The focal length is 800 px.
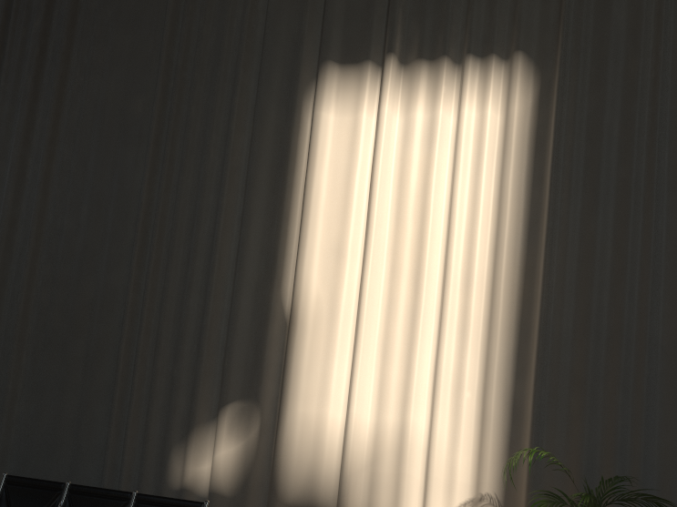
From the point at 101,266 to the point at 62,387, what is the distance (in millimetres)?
1126

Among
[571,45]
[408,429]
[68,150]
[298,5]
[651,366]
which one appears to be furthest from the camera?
[68,150]

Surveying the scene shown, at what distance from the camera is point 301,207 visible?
6768 mm

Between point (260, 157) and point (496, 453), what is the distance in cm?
314

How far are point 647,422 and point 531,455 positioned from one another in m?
1.02

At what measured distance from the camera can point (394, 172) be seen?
6519 millimetres

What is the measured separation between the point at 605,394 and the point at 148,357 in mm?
3778

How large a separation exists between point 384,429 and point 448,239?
1527 mm

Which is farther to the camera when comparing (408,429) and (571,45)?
(571,45)

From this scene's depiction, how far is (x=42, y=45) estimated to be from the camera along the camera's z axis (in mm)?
8089

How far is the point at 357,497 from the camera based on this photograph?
5.93 metres

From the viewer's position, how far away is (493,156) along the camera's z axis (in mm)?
6250

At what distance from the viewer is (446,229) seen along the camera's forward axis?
6250 mm

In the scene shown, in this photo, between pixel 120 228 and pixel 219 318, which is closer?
pixel 219 318

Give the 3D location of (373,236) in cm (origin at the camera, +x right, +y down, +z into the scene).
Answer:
(27, -13, 633)

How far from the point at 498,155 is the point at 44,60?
4.58 metres

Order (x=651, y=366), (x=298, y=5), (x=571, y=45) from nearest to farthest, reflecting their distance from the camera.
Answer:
(x=651, y=366) → (x=571, y=45) → (x=298, y=5)

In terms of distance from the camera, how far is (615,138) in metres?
5.93

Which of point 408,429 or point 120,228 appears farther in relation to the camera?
point 120,228

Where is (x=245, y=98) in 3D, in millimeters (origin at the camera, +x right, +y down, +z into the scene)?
(-795, -1318, 7165)

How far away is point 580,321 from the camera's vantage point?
566 centimetres

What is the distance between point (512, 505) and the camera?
5.55 metres

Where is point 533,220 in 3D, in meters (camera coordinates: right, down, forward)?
(1.46, -0.24, 6.00)
